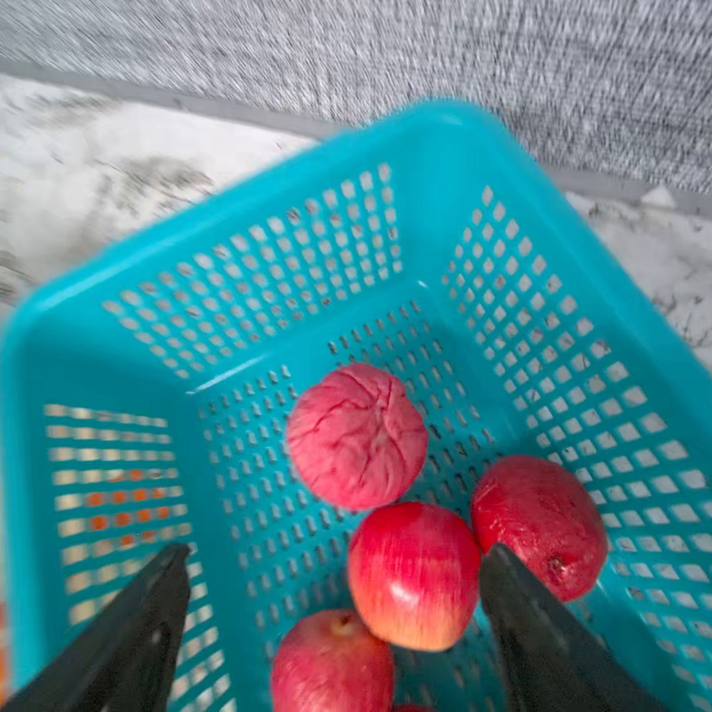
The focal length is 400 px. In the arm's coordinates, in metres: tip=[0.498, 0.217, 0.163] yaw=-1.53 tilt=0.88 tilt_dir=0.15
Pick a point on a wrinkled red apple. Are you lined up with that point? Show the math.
Wrinkled red apple: pixel (334, 666)
Going straight down, the gripper lands at: (366, 558)
Offset right in the picture ≈ -0.015 m
Offset up in the picture ≈ -0.039 m
Picture right, in the arm's axes = (cos(yaw), sin(yaw)) = (cos(-1.53), sin(-1.53)) = (0.041, -0.999)
Picture up, in the arm's axes = (-sin(yaw), cos(yaw)) = (0.999, 0.041)
Move = offset right × picture right + offset up × picture up = -0.015 × (0.041, -0.999) + (-0.039) × (0.999, 0.041) = (-0.040, 0.013) m
New position = tip + move = (0.498, 0.217) + (-0.040, 0.013) = (0.458, 0.230) m
Distance to move = √((-0.040)² + 0.013²) = 0.042 m
Lined up (within 0.02 m)? 0.042 ≥ 0.02, so no
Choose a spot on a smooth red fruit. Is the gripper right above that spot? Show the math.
Smooth red fruit: pixel (413, 547)
Going straight down, the gripper lands at: (366, 558)
Offset right in the picture ≈ 0.022 m
Offset up in the picture ≈ 0.005 m
Picture right, in the arm's axes = (cos(yaw), sin(yaw)) = (cos(-1.53), sin(-1.53)) = (0.041, -0.999)
Picture up, in the arm's axes = (-sin(yaw), cos(yaw)) = (0.999, 0.041)
Move = offset right × picture right + offset up × picture up = 0.022 × (0.041, -0.999) + 0.005 × (0.999, 0.041) = (0.006, -0.022) m
New position = tip + move = (0.498, 0.217) + (0.006, -0.022) = (0.504, 0.195) m
Distance to move = √(0.006² + (-0.022)²) = 0.023 m
Lined up (within 0.02 m)? 0.023 ≥ 0.02, so no
